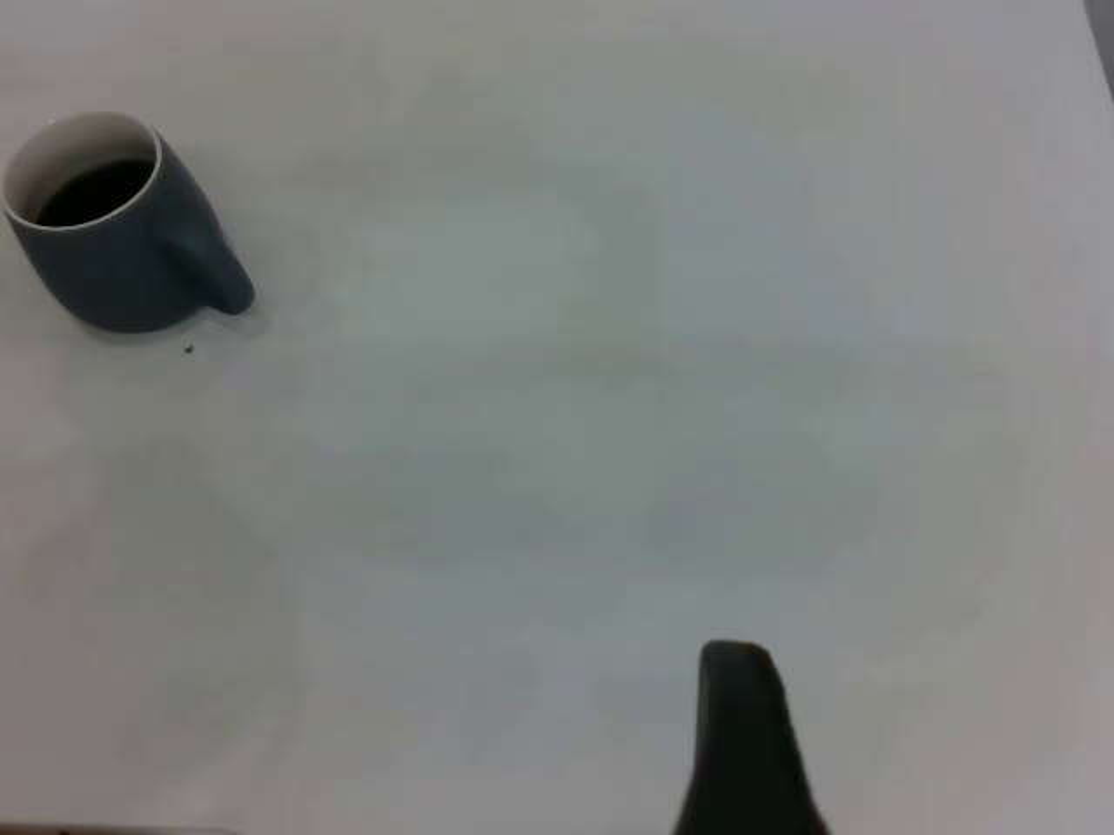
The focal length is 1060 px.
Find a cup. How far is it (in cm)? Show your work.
Location: (108, 261)
Edge pixels: (43, 280), (199, 186)
Size in pixels = √((199 - 43)² + (280 - 186)²) = 182 px
Physical size ≈ 8.2 cm
Distance from the camera = focal length · physical size / size in pixels = 1060 · 8.2 / 182 = 47.8 cm
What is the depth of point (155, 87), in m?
0.60
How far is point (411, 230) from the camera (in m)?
0.55
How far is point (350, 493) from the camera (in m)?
0.47
